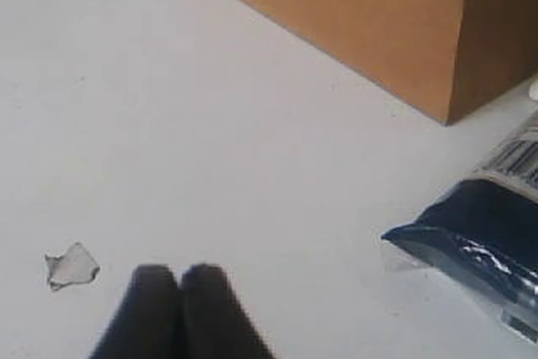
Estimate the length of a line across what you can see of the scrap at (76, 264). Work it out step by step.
True size: about 1.9 cm
Edge pixels: (47, 277), (93, 258)
Size in pixels = sqrt((93 - 47)^2 + (277 - 258)^2) = 50 px
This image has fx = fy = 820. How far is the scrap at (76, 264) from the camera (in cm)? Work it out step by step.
Distance = focal length * true size / size in pixels = 820 * 1.9 / 50 = 31.2 cm
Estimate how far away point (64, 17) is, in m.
0.470
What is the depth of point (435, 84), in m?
0.356
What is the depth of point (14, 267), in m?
0.324
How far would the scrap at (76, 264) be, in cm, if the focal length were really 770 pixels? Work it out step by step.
Distance = focal length * true size / size in pixels = 770 * 1.9 / 50 = 29.3 cm
